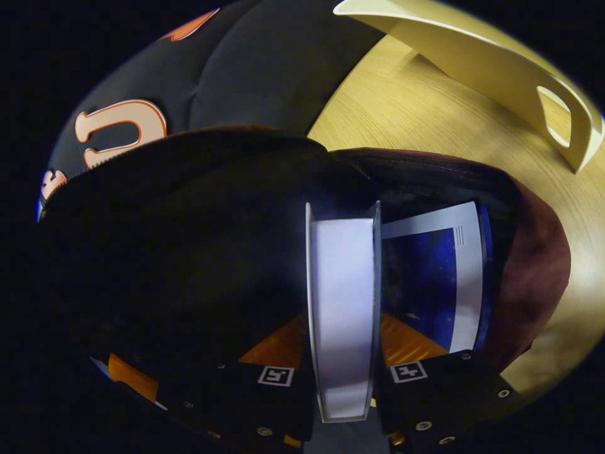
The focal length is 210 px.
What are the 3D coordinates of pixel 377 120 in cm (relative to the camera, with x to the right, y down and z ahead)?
(11.4, -19.8, 27.5)

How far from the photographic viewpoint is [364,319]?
0.092 m

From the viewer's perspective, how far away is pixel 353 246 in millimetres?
100

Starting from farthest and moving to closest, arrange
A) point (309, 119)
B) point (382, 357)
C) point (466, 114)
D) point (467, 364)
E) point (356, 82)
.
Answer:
point (309, 119) → point (356, 82) → point (466, 114) → point (382, 357) → point (467, 364)

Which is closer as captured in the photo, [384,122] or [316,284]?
[316,284]

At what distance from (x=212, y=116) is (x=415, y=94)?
39.0 centimetres

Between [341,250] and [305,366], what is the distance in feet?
0.226

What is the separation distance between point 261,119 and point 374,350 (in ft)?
1.619

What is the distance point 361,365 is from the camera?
8.5 cm

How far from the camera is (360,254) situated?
99 millimetres

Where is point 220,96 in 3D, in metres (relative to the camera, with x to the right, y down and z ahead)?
(-0.179, -0.295, 0.305)

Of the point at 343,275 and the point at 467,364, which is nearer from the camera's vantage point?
the point at 467,364

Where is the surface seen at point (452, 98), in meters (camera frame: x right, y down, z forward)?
(0.170, -0.182, 0.148)

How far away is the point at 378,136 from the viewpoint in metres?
0.276

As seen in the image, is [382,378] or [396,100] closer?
[382,378]

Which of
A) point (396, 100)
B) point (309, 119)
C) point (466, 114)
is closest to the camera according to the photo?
point (466, 114)

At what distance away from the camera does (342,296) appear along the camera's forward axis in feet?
0.316

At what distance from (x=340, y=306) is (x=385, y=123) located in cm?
29.9

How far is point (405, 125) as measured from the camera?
0.739 ft

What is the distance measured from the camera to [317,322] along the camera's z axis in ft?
0.314

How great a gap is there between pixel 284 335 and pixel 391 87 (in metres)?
0.388

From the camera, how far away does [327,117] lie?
418 millimetres

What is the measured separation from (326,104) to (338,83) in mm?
73
